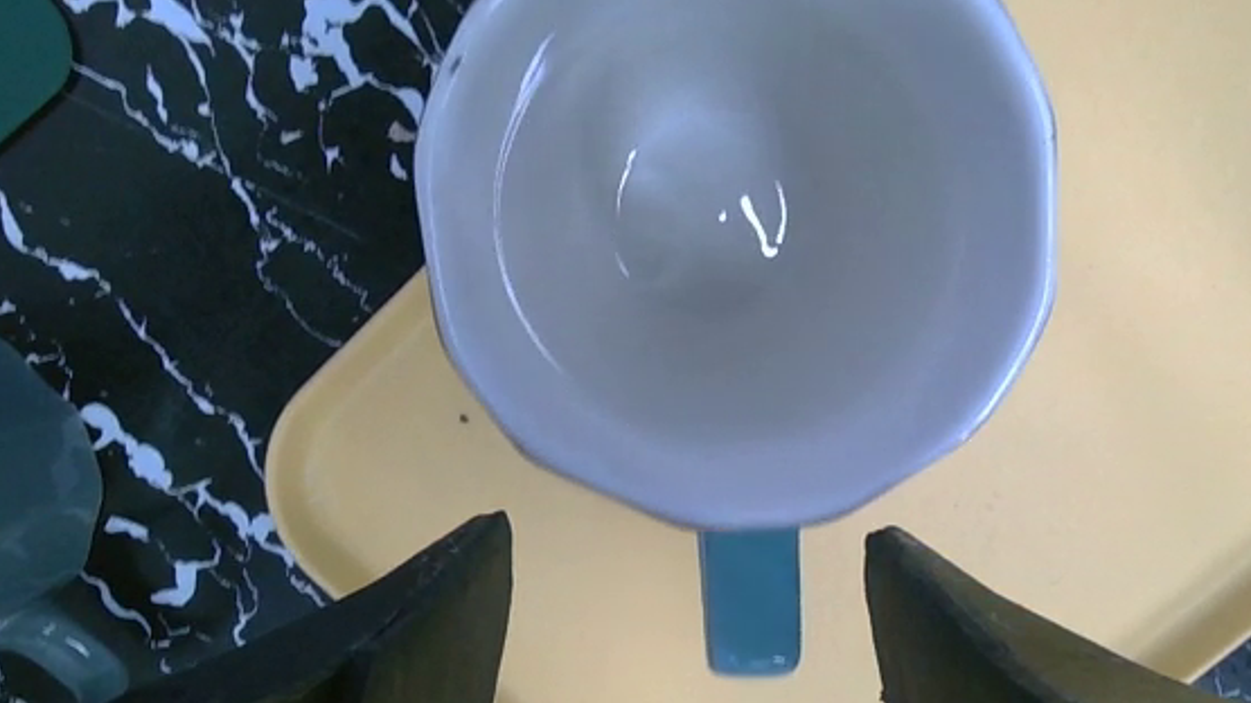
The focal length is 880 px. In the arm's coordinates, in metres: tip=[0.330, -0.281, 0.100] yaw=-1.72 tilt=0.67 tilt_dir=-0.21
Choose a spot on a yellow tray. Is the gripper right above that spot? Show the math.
Yellow tray: at (1204, 440)
Where the gripper would land: (693, 545)
Error right in the image ≈ 0.142 m
Error up in the image ≈ 0.002 m
Image right, in the arm's axes = (cos(yaw), sin(yaw)) = (cos(-1.72), sin(-1.72)) = (-0.149, -0.989)
Image up, in the arm's axes = (-sin(yaw), cos(yaw)) = (0.989, -0.149)
Move = error right × image right + error up × image up = 0.142 × (-0.149, -0.989) + 0.002 × (0.989, -0.149) = (-0.019, -0.141) m
Goal = tip + move = (0.330, -0.281) + (-0.019, -0.141) = (0.311, -0.422) m
Length of the move = √((-0.019)² + (-0.141)²) = 0.142 m
Lined up (within 0.02 m)? 0.142 ≥ 0.02, so no
